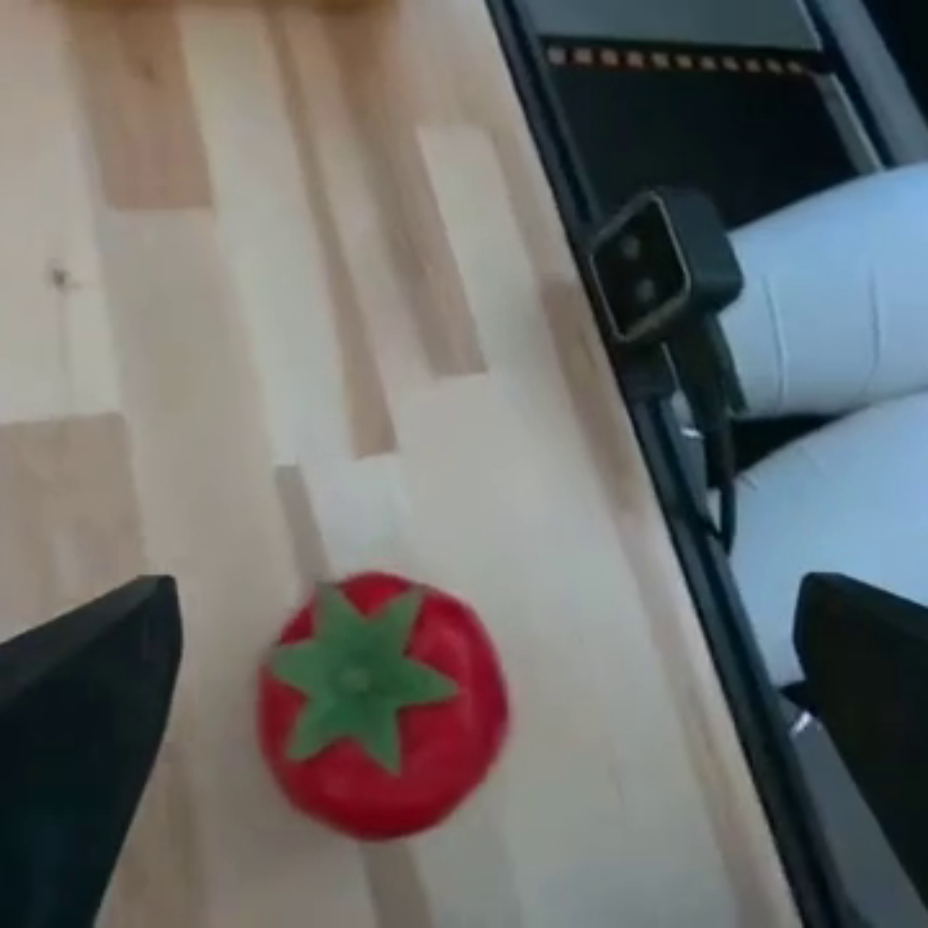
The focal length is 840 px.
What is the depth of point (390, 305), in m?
0.309
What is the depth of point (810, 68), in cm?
181.3
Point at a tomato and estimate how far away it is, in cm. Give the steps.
Location: (380, 692)
Edge pixels: (325, 820), (439, 592)
Size in the image = √((439 − 325)² + (820 − 592)²) = 255 px
Real size ≈ 6.1 cm
Depth = focal length × real size / size in the image = 840 × 6.1 / 255 = 20.1 cm
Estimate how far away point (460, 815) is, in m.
0.257
